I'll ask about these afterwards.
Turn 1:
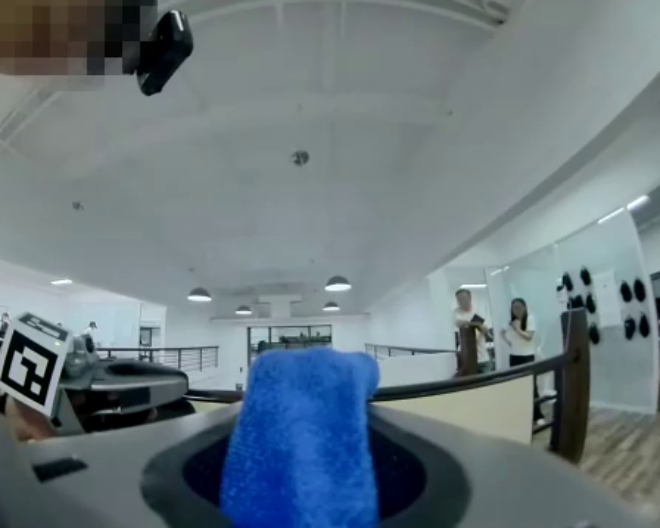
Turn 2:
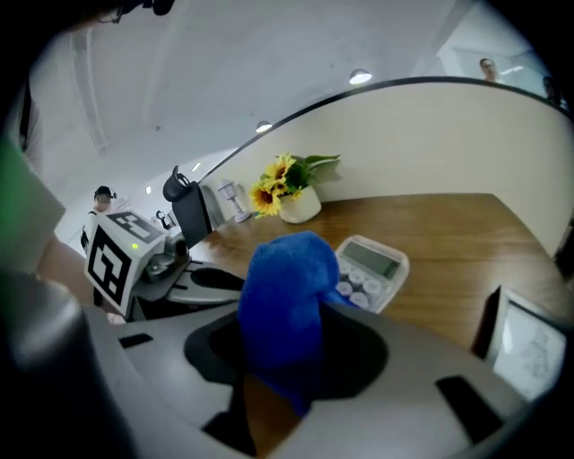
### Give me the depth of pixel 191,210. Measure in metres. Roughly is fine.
0.7 metres.

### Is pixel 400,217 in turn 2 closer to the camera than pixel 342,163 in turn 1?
Yes.

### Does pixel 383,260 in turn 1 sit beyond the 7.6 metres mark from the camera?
No.

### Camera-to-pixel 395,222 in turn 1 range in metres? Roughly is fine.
4.1 metres.

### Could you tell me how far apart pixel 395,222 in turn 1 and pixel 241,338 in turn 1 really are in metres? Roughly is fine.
5.9 metres.

